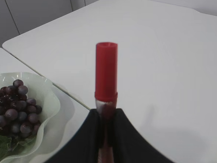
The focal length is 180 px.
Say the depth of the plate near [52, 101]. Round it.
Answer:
Approximately 13 inches
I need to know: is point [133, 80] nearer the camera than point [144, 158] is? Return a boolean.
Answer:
False
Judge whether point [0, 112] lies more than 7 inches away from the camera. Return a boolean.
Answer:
True
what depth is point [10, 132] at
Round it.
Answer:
Approximately 12 inches
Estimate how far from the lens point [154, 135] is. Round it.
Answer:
Approximately 12 inches
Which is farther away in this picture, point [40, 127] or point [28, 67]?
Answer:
Point [28, 67]
